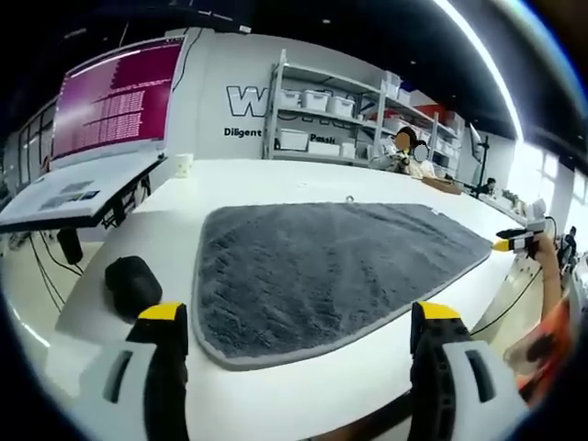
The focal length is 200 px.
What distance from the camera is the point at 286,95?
201.8cm

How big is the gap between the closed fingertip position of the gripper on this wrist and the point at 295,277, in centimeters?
11.6

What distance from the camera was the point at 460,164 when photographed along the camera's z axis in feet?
11.682

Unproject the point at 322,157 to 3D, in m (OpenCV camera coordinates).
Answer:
(0.340, -0.847, 2.512)

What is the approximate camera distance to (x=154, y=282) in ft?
0.565

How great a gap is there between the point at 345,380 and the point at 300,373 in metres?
0.040

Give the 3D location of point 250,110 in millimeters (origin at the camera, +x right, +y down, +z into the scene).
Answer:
(-665, -1541, 2361)

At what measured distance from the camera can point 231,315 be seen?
0.560ft

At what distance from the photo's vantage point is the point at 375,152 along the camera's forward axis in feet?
5.893

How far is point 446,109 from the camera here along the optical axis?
346.2 cm

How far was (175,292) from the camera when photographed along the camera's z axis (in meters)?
0.182

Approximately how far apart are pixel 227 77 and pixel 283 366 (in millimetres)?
2964

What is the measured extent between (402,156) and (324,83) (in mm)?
1724

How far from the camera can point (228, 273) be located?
8.90 inches

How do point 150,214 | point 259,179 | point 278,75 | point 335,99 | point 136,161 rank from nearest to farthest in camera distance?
point 136,161, point 150,214, point 259,179, point 278,75, point 335,99

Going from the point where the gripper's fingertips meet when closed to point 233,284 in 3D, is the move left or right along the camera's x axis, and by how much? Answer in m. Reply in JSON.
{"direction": "left", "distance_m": 0.072}

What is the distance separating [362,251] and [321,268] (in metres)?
0.091

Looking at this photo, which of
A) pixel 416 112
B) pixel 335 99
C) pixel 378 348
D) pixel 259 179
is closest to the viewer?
pixel 378 348

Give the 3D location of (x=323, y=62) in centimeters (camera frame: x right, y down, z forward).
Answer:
(41.7, -252.8, 231.5)

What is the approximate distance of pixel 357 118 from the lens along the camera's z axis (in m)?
2.597

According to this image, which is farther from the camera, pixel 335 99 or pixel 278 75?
pixel 335 99

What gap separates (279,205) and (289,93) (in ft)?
7.181

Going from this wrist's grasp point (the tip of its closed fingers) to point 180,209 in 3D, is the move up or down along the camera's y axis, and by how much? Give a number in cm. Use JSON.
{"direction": "up", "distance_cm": 7.4}

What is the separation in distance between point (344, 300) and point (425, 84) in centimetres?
476.4

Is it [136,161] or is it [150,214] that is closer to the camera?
[136,161]

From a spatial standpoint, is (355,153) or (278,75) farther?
(355,153)

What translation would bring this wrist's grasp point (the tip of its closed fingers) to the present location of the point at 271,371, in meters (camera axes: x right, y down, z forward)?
(-0.020, 0.078, 0.002)
